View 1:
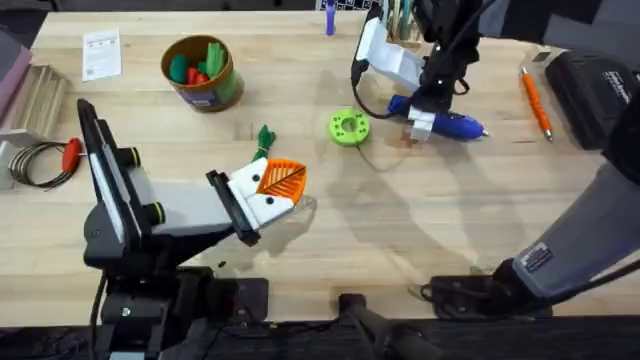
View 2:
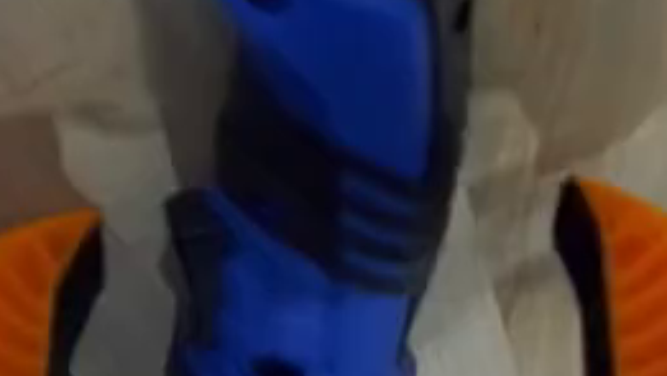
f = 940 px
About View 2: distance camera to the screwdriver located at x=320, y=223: 16.3 centimetres
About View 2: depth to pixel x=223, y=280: 18.1 centimetres
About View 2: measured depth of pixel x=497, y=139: 21.1 centimetres
